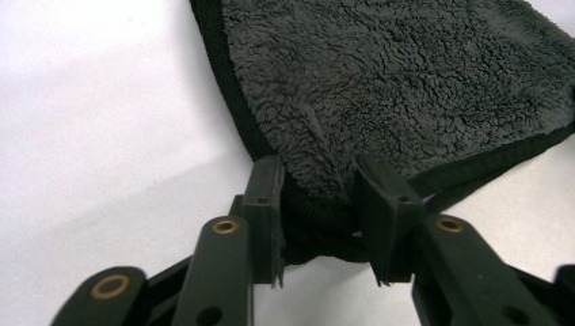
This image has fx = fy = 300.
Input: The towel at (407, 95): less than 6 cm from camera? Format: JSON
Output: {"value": false}
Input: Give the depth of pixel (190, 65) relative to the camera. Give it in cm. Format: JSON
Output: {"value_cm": 13.0}
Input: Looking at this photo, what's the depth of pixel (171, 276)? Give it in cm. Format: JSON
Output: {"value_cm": 6.3}
